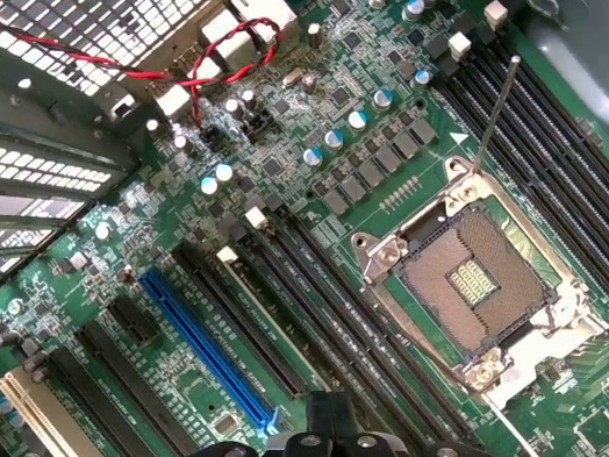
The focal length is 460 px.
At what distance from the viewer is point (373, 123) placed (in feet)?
0.71

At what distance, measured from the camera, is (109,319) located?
8.70 inches

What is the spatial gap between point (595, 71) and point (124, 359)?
0.25 metres

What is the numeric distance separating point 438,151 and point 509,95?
39 millimetres

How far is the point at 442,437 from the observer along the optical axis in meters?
0.21

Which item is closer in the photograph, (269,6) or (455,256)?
(269,6)

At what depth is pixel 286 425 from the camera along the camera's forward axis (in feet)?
0.71

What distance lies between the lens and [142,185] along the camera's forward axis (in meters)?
0.22

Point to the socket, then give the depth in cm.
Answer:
(468, 283), 21.5 cm

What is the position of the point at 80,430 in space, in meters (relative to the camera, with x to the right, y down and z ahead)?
(-0.110, 0.099, 0.218)

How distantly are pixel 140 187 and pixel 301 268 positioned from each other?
8.8 centimetres

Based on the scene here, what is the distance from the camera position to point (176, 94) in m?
0.20

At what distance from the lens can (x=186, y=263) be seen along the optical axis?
0.21m

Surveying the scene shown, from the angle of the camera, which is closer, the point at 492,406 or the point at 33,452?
the point at 492,406

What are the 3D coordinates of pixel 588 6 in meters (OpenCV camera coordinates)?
(0.111, -0.086, 0.180)

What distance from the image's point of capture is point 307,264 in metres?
0.22

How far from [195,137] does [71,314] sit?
10.7 centimetres
